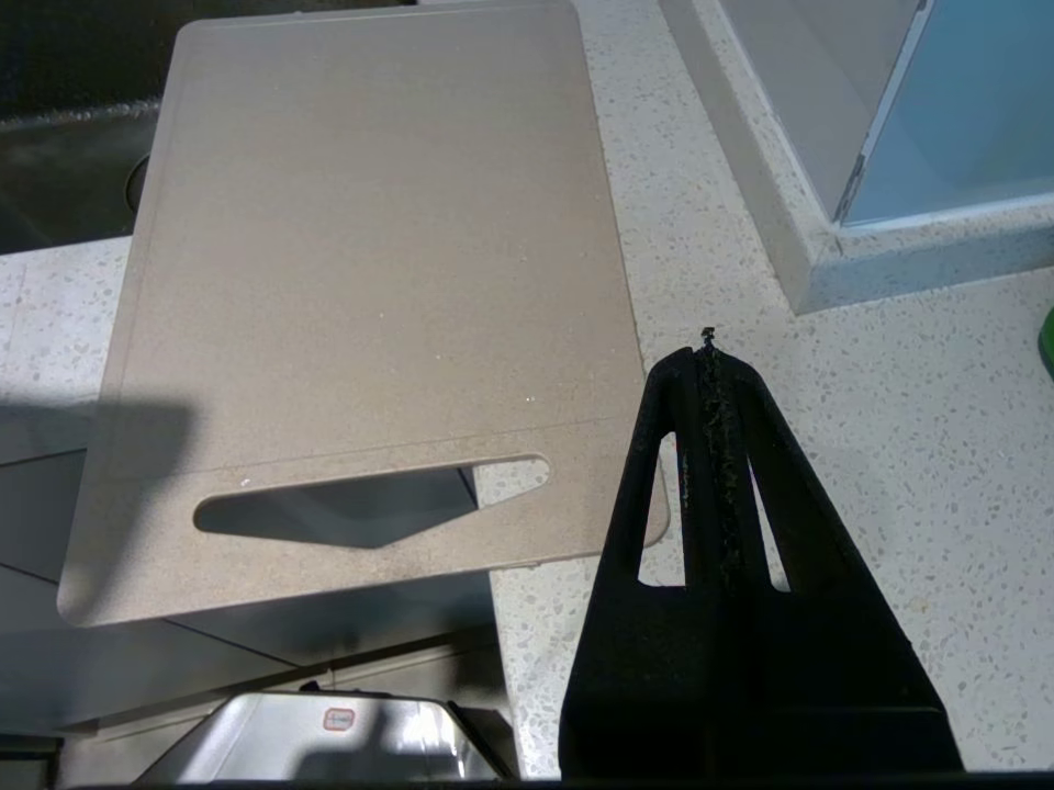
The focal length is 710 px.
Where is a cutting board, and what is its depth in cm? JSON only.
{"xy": [368, 273], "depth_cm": 35.7}
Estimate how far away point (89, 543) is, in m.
0.29
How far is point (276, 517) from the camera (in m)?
0.30
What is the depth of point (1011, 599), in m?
0.29
